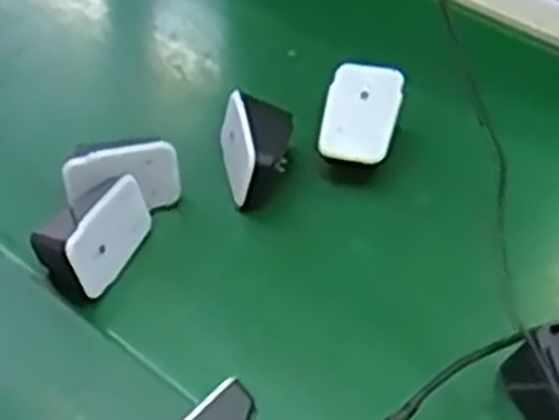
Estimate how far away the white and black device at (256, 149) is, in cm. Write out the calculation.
Edge pixels: (261, 99), (240, 210)
Physical size ~ 7.0 cm
Size in pixels = sqrt((261 - 240)**2 + (210 - 99)**2) = 113 px
Focal length ~ 950 px
Depth = focal length * physical size / size in pixels = 950 * 7.0 / 113 = 58.8 cm
